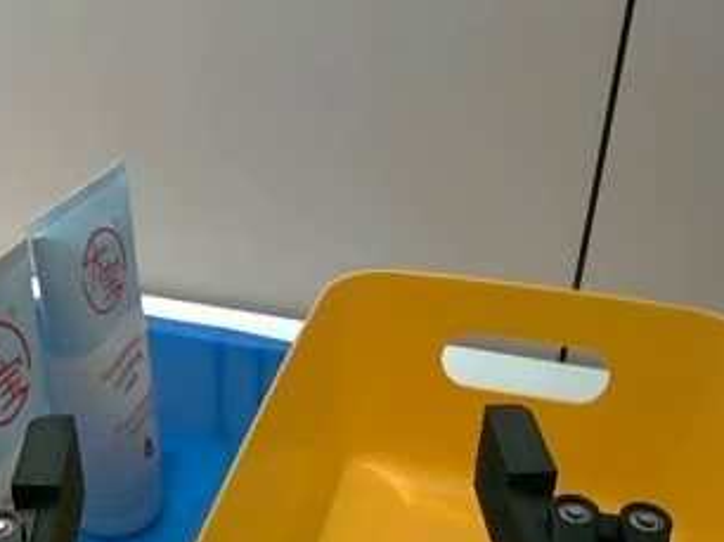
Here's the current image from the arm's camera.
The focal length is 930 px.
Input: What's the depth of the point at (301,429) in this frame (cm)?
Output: Somewhere near 41.5 cm.
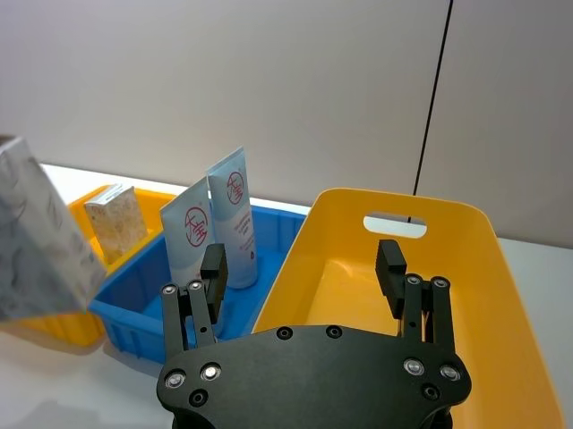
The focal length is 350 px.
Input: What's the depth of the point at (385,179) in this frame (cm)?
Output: Somewhere near 57.9 cm.
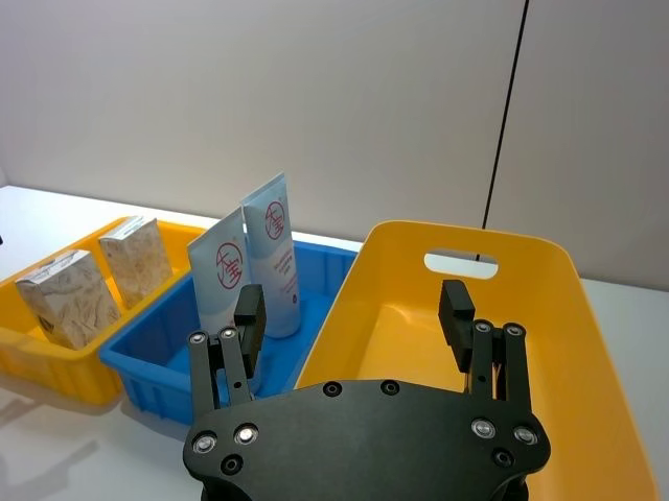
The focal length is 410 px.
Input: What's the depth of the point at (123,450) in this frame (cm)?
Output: Somewhere near 34.8 cm.
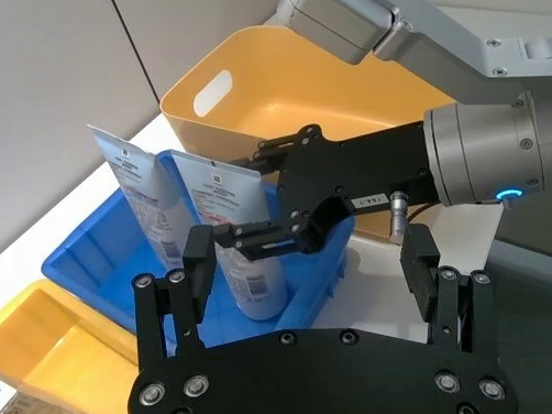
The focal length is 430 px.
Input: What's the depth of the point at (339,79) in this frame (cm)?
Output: Somewhere near 51.1 cm.
